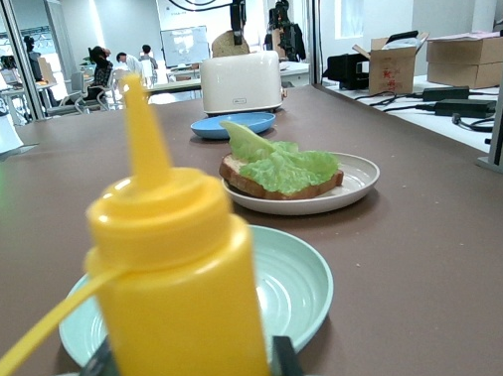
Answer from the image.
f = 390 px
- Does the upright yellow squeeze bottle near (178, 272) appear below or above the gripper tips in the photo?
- The upright yellow squeeze bottle near (178, 272) appears above the gripper tips in the photo.
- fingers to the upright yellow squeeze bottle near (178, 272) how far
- Close to 0.092 m.
